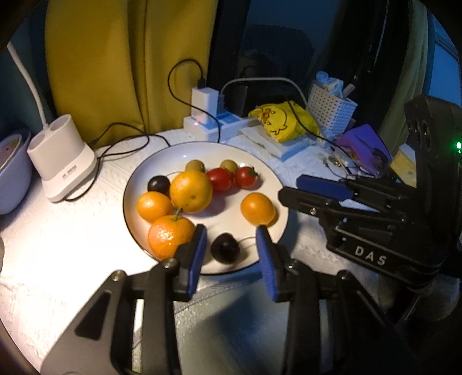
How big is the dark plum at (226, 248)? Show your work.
Actual span ≈ 2.5 cm
Opposite edges: (215, 260), (236, 239)
Span in pixels = √((236 − 215)² + (260 − 239)²) = 30 px
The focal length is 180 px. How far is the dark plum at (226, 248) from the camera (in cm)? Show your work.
Distance from the camera = focal length × actual span / span in pixels = 180 × 2.5 / 30 = 15.0 cm
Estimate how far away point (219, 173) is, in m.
0.197
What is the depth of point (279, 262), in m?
0.078
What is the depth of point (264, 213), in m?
0.174
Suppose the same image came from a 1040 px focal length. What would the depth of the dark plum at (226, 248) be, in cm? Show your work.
Distance from the camera = focal length × actual span / span in pixels = 1040 × 2.5 / 30 = 86.7 cm
